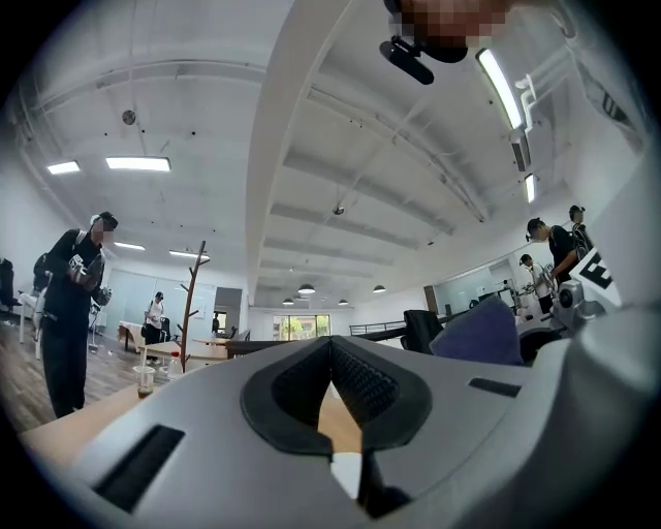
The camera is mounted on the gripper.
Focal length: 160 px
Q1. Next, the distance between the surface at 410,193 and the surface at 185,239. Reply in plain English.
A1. Straight-line distance, the surface at 410,193 to the surface at 185,239: 6.59 m.

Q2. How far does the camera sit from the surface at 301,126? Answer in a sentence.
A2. By my estimate, the surface at 301,126 is 1.86 m from the camera.

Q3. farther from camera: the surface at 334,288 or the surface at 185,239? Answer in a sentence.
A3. Of the surface at 334,288 and the surface at 185,239, the more distant from the viewpoint is the surface at 334,288.

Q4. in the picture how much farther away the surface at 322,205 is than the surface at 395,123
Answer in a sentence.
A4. Measured from the camera, the surface at 322,205 sits behind the surface at 395,123 by 1.84 m.

